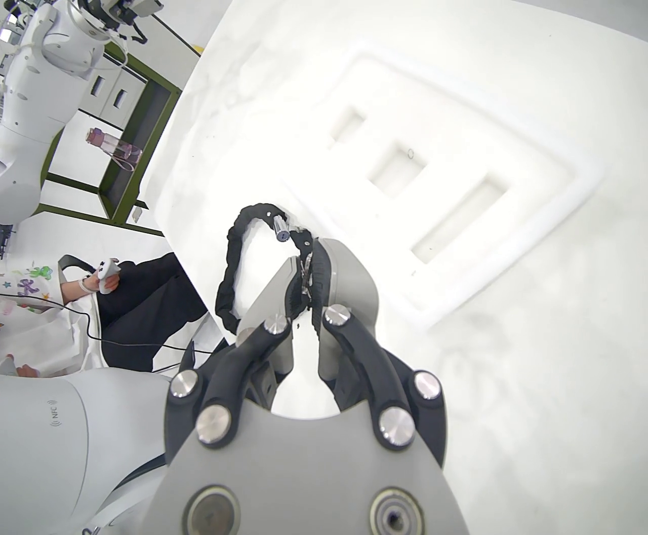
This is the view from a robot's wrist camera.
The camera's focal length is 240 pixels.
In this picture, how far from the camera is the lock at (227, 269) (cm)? 41.2
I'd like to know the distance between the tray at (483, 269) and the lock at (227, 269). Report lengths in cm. 36.5
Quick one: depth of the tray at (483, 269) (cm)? 20.3
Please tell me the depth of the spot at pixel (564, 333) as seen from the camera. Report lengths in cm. 19.7
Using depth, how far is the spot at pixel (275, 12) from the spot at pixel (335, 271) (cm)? 59.0
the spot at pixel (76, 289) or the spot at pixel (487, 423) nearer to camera spot at pixel (487, 423)
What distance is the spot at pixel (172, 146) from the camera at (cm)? 58.5
